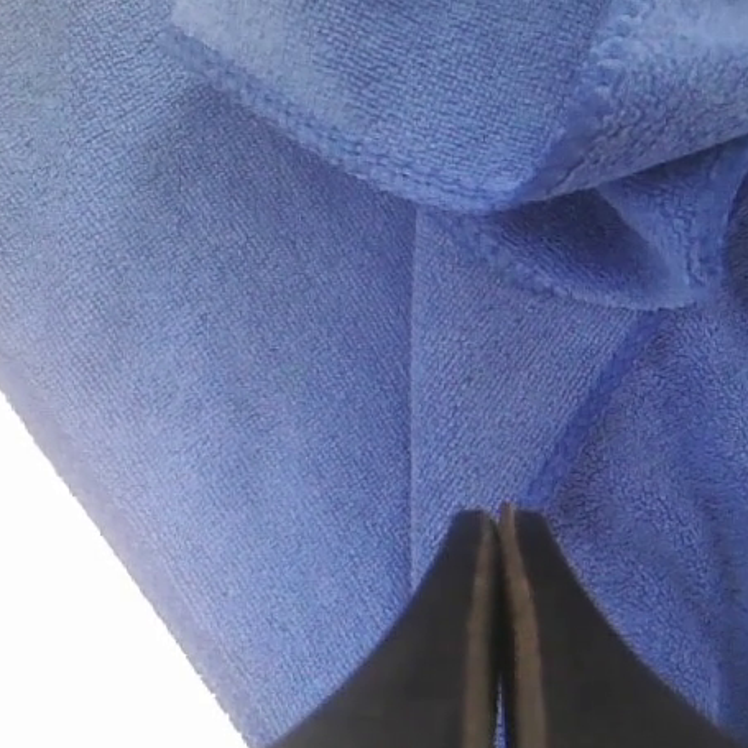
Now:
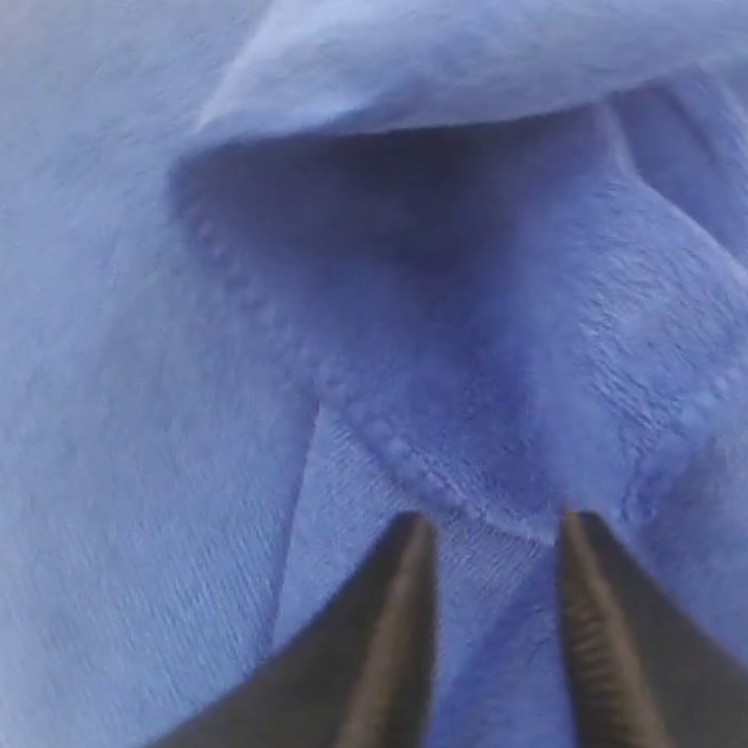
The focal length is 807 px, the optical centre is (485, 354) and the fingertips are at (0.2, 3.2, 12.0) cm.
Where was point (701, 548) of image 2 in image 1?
out of view
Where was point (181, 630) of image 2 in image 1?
[337, 406]
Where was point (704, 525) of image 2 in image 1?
out of view
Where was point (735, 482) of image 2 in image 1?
out of view
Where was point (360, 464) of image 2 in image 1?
[458, 254]
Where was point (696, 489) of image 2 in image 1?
out of view
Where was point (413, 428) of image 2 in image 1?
[498, 223]
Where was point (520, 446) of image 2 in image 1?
[599, 229]
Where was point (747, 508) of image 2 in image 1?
out of view
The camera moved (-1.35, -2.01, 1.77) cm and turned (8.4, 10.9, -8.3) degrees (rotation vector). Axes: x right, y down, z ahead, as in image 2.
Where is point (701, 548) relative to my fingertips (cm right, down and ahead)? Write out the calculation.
Match in image 1: out of view, so can't triangulate
Estimated depth ≈ 17.3 cm
Right of the camera = (x − centre x) × depth / focal length = (701 − 485) × 17.3 / 807 = 4.6 cm
Down from the camera = (y − centre y) × depth / focal length = (548 − 354) × 17.3 / 807 = 4.2 cm
Offset = (right, down, depth) − fingertips = (4.6, 4.2, 17.3) − (0.2, 3.2, 12.0) = (4.4, 1.0, 5.3) cm
Between the fingers? no
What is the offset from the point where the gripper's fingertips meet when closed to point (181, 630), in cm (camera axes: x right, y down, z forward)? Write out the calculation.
Match in image 1: (337, 406)
Lens distortion: small
Without the rotation = (337, 406) rotated by (-8.4, -10.9, 8.3) degrees = (151, 498)
Parallax in y = 498 − 630 = -132 px
Pixels from centre = 498 − 354 = 144 px
Depth = (focal length × move down − pixels from centre × move ahead) / parallax = (807 × (-2.01) − 144 × 1.77) / (-132) = (-1622.07 − 254.88) / (-132) = -1876.95 / (-132) = 14.2 cm
Right of the camera = (x − centre x) × depth / focal length = (181 − 485) × 14.2 / 807 = -5.3 cm
Down from the camera = (y − centre y) × depth / focal length = (630 − 354) × 14.2 / 807 = 4.9 cm
Offset = (right, down, depth) − fingertips = (-5.3, 4.9, 14.2) − (0.2, 3.2, 12.0) = (-5.5, 1.7, 2.2) cm
Between the fingers? no
